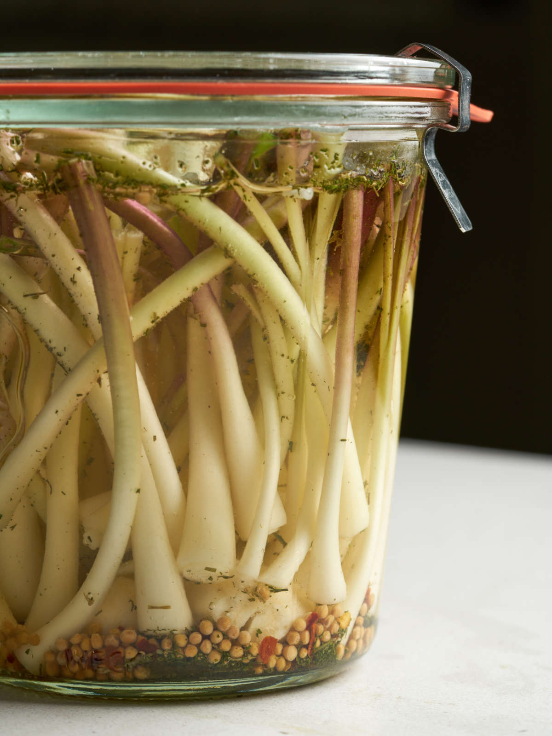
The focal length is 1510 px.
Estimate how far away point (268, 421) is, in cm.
23.6
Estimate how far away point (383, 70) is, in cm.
23.3
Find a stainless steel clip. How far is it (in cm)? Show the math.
Location: (452, 129)
Opposite edges: (439, 49), (462, 232)
Span in pixels = √((462 − 439)² + (232 − 49)²) = 184 px
True span ≈ 3.1 cm
Distance from the camera = focal length × true span / span in pixels = 1510 × 3.1 / 184 = 25.4 cm
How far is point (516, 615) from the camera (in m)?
0.299
